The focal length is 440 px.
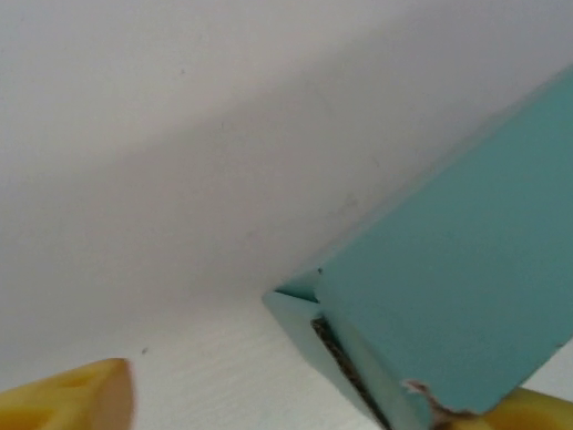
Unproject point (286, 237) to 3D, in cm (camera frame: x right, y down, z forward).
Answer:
(0.0, 1.0, 19.5)

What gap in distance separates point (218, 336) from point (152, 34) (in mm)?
141

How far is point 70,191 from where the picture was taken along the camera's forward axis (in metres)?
0.184

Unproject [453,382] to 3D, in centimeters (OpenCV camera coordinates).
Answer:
(2.7, 2.8, 7.2)

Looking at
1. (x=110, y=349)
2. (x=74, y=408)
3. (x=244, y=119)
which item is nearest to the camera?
(x=74, y=408)

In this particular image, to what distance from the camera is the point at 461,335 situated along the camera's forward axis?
7.5cm

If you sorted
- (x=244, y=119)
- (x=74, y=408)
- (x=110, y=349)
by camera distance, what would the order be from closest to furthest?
1. (x=74, y=408)
2. (x=110, y=349)
3. (x=244, y=119)

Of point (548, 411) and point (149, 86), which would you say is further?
point (149, 86)

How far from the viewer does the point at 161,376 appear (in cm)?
17.8

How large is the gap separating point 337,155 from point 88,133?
0.113 meters

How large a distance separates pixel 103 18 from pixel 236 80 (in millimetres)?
69

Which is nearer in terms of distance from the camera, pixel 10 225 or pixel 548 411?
pixel 548 411

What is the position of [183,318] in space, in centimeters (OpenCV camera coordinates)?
(-4.4, 4.4, 18.3)

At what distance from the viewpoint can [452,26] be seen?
8.74 inches

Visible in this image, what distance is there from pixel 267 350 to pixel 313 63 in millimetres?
134

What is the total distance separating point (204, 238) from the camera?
0.621 ft

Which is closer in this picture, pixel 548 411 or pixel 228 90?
pixel 548 411

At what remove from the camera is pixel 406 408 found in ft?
0.249

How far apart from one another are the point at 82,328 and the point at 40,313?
19 mm

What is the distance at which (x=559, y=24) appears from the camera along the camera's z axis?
0.756 ft

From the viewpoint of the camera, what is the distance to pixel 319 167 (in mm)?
201

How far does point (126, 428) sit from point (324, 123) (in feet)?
0.508

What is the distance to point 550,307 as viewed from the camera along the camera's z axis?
77 mm
